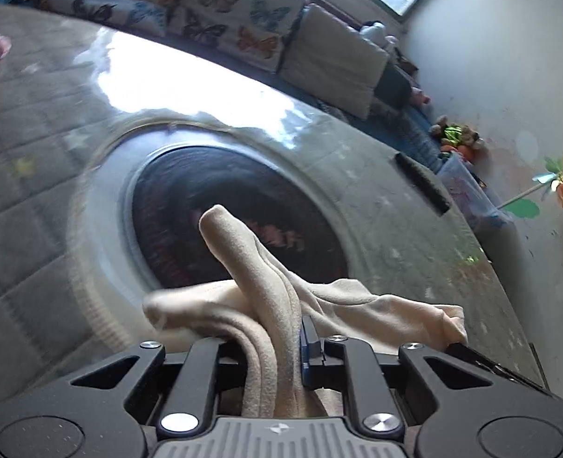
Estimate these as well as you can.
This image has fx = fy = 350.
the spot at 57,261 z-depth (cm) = 19.0
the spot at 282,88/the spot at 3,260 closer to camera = spot at 3,260
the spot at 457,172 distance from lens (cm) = 163.4
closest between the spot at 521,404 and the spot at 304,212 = spot at 521,404
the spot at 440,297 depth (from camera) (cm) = 43.6
